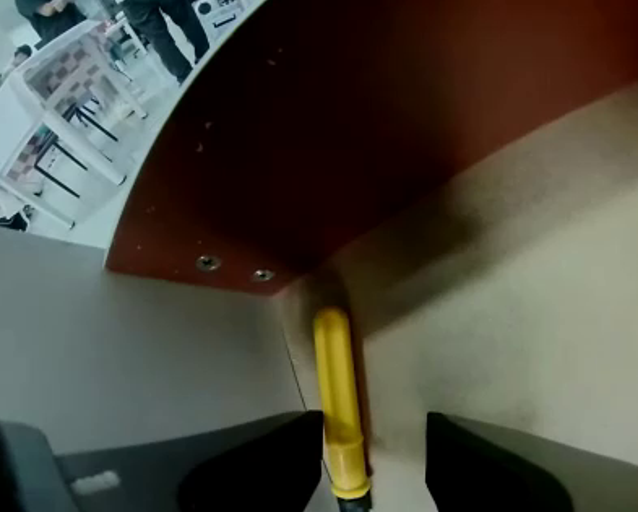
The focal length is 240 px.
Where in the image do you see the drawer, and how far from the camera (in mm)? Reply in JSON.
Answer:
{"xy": [590, 265], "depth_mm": 59}

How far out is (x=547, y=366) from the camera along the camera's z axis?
0.063 metres

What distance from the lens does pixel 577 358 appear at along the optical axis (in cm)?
5.6

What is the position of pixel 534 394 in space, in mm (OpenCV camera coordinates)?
(83, 52, 63)

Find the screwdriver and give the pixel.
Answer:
[336,400]

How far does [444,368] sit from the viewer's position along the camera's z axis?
87 mm

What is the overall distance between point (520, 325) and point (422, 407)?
0.183 feet

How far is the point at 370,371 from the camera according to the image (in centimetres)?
10.7

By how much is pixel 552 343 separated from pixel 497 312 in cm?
2.6

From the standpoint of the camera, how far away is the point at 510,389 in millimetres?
70

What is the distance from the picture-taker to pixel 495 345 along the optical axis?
0.251ft

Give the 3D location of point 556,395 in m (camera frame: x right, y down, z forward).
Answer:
(0.090, 0.052, 0.058)

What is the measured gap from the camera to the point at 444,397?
8.5 centimetres

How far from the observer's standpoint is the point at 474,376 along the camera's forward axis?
0.260 ft
